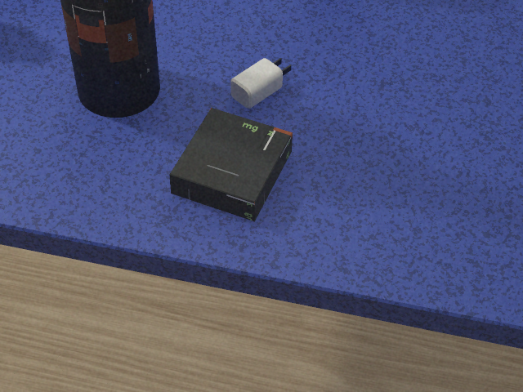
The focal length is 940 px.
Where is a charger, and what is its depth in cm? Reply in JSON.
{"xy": [257, 82], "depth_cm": 84.8}
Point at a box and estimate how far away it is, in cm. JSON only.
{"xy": [231, 163], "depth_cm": 78.4}
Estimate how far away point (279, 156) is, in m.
0.791
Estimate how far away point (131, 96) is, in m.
0.837
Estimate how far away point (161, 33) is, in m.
0.924
